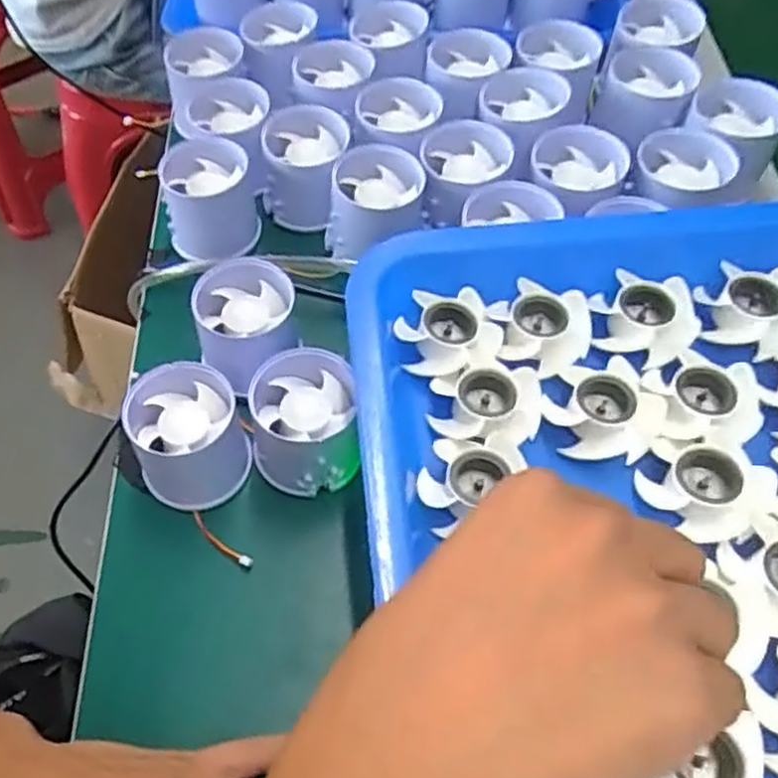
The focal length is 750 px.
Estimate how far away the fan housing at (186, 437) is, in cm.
36.5
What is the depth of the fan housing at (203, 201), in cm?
45.4
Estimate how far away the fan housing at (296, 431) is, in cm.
36.3
